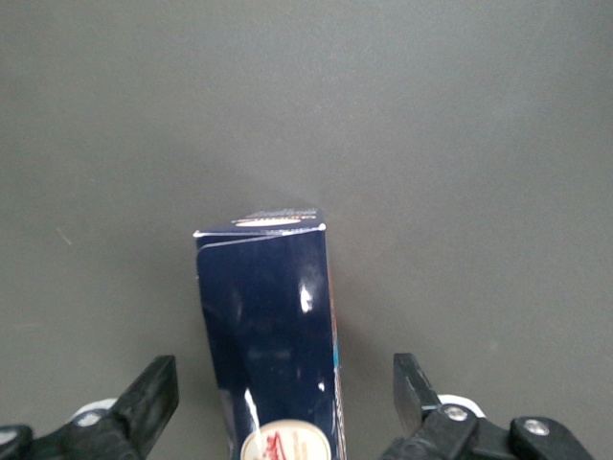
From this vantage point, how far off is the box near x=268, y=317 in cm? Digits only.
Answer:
11.8
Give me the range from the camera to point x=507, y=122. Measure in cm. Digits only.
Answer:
20.6
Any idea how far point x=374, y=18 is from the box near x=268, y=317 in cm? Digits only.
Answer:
17.2
